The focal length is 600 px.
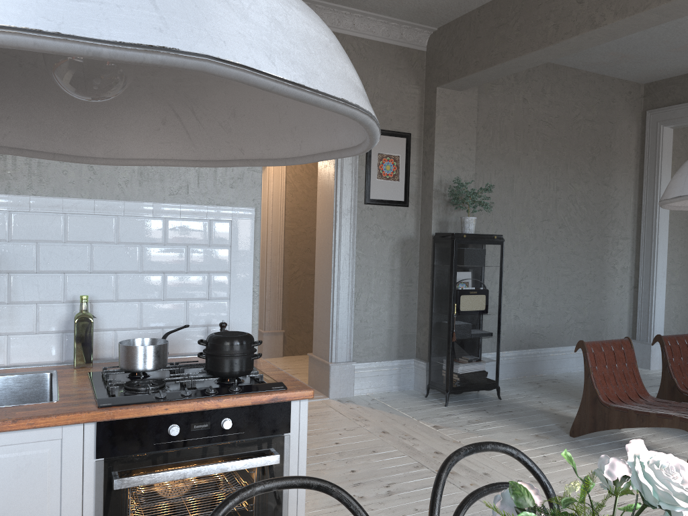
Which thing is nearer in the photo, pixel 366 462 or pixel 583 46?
pixel 366 462

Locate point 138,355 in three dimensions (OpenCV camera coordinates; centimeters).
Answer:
(-83, 35, 213)

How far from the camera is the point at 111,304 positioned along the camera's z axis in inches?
96.7

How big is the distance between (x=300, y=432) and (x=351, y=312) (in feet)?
10.2

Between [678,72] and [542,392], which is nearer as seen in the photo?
[542,392]

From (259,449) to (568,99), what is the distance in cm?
555

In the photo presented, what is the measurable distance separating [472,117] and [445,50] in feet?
2.19

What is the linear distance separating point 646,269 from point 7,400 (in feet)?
21.4

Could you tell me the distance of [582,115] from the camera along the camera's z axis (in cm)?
650

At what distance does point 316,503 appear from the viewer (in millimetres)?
3107

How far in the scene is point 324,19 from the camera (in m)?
4.99

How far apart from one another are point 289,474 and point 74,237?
4.15 feet

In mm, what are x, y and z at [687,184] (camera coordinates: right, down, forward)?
(424, -98, 793)

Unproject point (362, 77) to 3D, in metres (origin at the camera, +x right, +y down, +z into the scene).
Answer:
(-0.06, -1.58, 5.21)

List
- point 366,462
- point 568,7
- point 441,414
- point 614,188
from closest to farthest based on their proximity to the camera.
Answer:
point 366,462
point 568,7
point 441,414
point 614,188

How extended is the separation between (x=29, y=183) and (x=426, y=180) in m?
3.66

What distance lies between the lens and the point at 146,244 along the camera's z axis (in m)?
2.51

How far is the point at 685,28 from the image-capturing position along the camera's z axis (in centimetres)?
516

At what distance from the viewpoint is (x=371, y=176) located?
528cm

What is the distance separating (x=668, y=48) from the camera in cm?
570

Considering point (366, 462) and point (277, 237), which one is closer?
point (366, 462)

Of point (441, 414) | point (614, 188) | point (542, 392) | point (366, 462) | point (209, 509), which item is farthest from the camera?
point (614, 188)

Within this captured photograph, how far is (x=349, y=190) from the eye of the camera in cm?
517
